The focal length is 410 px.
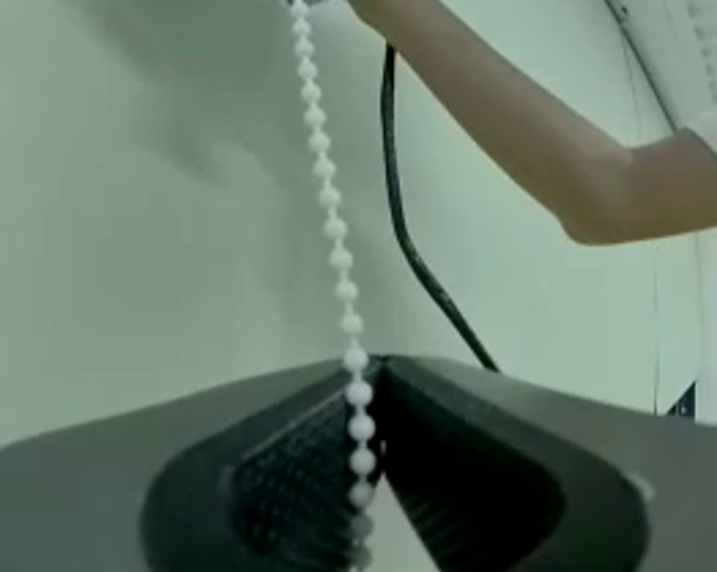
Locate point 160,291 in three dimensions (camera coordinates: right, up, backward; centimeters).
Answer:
(-12.4, -0.8, -25.5)

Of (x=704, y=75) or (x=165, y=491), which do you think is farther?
(x=704, y=75)

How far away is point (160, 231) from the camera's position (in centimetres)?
25.1

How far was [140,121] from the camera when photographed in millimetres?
236

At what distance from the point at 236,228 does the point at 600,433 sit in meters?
0.261

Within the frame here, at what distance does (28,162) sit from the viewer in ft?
0.644

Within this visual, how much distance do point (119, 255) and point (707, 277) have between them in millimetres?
2932

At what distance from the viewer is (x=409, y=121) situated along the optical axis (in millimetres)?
400

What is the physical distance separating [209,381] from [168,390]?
27 millimetres

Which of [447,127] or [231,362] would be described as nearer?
[231,362]

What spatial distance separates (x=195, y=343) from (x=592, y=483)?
255 mm

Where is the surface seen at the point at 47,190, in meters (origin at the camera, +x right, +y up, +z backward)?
(-0.179, 0.044, -0.205)

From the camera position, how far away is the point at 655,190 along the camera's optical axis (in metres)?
0.267

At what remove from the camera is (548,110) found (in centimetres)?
26.4

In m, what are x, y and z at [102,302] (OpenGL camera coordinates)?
(-0.150, -0.016, -0.232)

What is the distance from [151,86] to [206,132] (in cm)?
4.9

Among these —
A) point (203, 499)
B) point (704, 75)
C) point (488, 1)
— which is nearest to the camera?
point (203, 499)

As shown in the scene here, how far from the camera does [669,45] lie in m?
1.482

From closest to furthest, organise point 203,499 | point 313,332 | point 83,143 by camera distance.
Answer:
point 203,499 < point 83,143 < point 313,332

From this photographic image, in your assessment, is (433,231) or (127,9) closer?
(127,9)

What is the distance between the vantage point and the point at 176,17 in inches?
9.47

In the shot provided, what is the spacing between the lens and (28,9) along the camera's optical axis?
17.8cm

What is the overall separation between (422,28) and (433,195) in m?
0.202
